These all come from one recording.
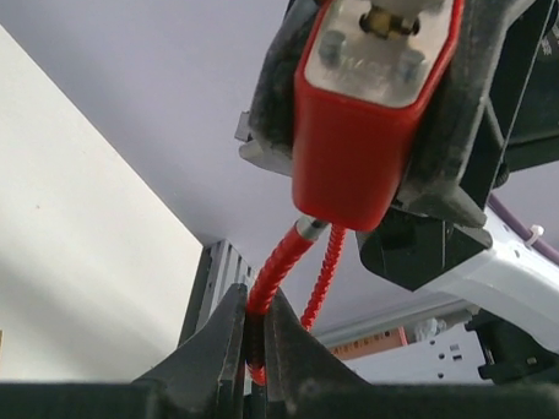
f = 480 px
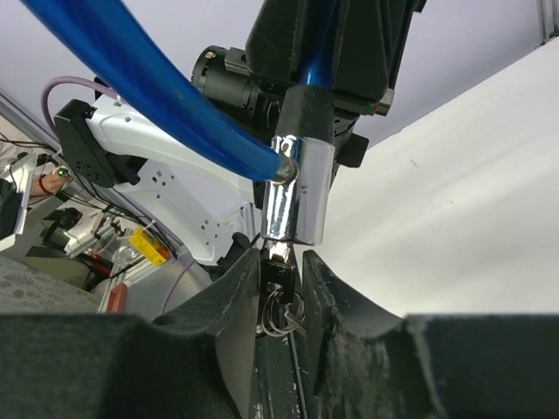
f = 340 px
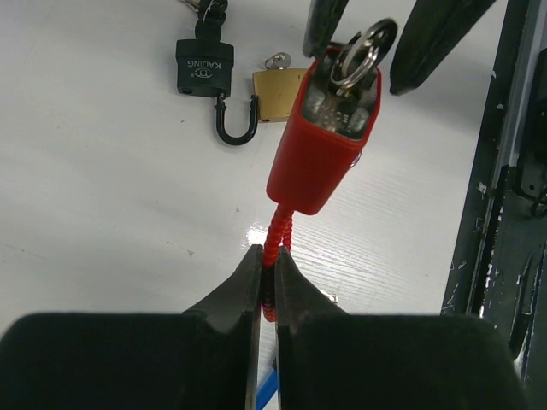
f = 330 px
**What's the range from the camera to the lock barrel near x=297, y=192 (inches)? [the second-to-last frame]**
4.7

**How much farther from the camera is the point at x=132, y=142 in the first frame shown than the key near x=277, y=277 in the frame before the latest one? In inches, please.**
22.6

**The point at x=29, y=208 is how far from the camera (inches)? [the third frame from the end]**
18.7

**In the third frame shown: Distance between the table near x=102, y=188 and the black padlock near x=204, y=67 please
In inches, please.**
6.0

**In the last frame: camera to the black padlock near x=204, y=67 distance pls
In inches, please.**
12.6

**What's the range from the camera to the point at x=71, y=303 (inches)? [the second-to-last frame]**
88.4

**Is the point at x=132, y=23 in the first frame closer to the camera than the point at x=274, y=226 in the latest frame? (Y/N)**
N

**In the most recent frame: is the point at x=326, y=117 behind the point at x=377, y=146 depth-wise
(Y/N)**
N

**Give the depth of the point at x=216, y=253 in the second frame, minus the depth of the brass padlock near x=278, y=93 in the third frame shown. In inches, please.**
7.9

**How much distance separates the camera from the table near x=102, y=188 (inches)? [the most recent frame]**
12.4

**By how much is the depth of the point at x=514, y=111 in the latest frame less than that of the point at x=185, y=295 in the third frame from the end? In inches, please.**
9.6

